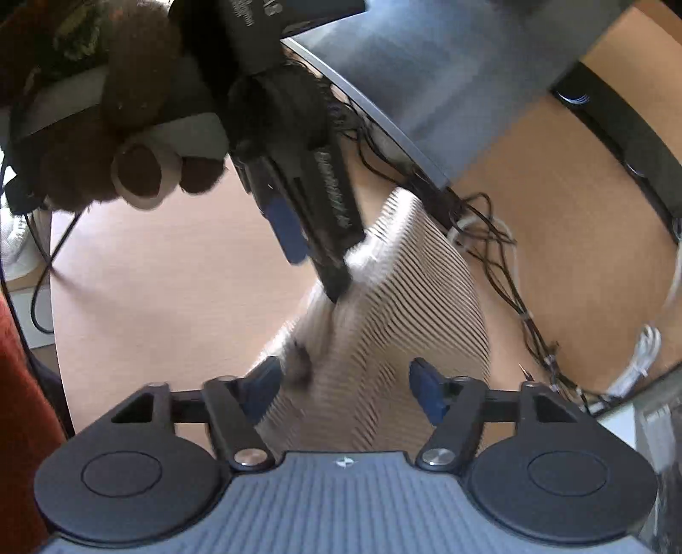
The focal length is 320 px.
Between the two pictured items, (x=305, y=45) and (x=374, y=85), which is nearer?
(x=374, y=85)

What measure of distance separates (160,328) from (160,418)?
0.13m

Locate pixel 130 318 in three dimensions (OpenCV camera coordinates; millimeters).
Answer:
(-136, 19, 168)

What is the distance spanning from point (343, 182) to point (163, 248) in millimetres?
160

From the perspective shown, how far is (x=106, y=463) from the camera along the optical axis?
42 millimetres

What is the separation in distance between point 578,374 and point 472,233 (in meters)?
0.29

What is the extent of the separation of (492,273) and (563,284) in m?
0.12

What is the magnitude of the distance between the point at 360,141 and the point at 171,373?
1.546 ft

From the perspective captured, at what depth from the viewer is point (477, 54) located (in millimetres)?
266

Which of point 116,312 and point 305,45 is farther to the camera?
point 305,45

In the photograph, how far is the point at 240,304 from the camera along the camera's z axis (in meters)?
0.22

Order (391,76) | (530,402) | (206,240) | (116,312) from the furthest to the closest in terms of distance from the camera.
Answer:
(391,76), (206,240), (116,312), (530,402)

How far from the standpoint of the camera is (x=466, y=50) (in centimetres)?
27.2

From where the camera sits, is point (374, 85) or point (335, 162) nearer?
point (335, 162)

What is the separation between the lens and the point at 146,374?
156mm

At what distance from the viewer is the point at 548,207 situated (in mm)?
403

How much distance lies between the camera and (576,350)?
15.65 inches

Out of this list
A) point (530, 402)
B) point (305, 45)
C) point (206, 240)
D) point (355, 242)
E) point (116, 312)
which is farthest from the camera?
point (305, 45)

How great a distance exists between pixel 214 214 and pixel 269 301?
96 millimetres

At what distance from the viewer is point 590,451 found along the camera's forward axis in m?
0.05

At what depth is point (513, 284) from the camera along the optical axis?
43.9 cm

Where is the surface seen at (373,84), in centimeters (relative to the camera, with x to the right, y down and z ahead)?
(3.7, -27.4, 36.4)

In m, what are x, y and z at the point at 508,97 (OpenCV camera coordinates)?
(0.170, -0.199, 0.257)
